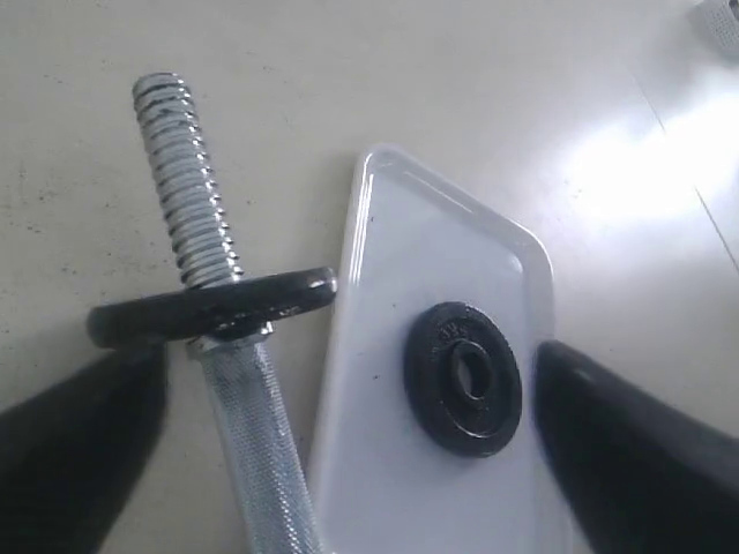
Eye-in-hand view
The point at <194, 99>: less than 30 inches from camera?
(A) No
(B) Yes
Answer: B
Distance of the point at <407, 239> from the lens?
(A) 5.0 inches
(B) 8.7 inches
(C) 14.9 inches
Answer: C
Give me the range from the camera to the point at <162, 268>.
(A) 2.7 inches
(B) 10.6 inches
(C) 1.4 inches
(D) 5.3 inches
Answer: B
